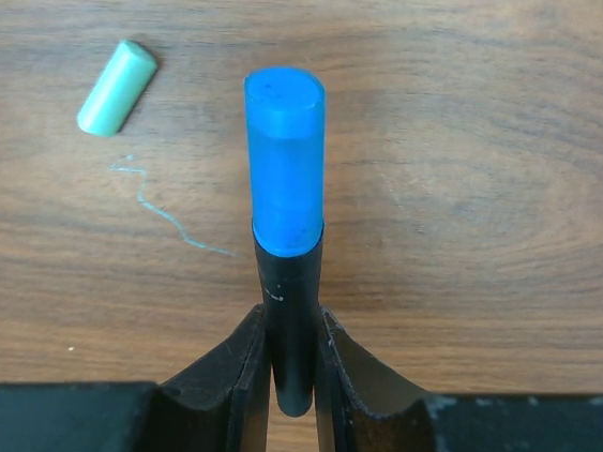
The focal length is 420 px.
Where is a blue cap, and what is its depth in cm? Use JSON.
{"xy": [283, 96], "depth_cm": 7.2}
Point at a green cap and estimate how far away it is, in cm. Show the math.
Position in the image: (129, 72)
Endpoints: (92, 133), (143, 47)
Apparent size = sqrt((143 - 92)^2 + (133 - 47)^2) = 100 px
Physical size: about 3.2 cm
Depth = focal length * physical size / apparent size = 420 * 3.2 / 100 = 13.4 cm
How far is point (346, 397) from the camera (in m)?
0.08
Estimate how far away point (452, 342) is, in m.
0.18
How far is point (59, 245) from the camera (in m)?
0.17
